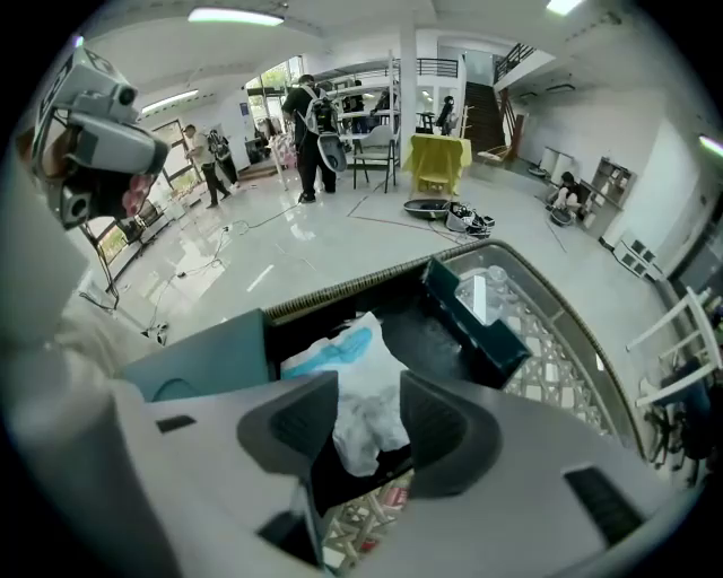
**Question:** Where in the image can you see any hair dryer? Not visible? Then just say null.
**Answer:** null

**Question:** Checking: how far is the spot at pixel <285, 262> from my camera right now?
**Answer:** I'd estimate 4 ft.

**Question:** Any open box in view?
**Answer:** yes

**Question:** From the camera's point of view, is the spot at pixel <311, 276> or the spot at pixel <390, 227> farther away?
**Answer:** The spot at pixel <390, 227> is the more distant one.

